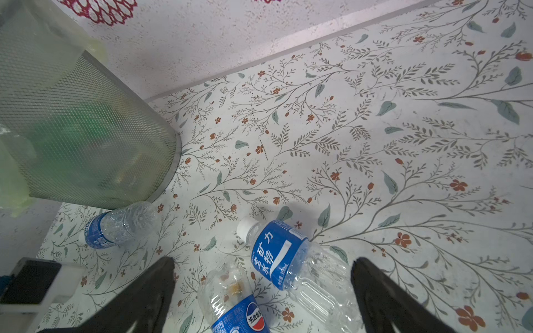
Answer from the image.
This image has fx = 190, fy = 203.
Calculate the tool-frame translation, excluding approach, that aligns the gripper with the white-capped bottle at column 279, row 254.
It's 1.6 centimeters to the right and 8.9 centimeters down.
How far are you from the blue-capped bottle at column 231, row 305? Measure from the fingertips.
17.3 centimeters, roughly.
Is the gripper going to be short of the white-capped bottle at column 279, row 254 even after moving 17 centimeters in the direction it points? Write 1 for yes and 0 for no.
0
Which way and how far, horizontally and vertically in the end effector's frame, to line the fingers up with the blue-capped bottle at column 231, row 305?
To line the gripper up with the blue-capped bottle at column 231, row 305 in its own frame, it should move 4.1 centimeters to the left and 15.5 centimeters down.
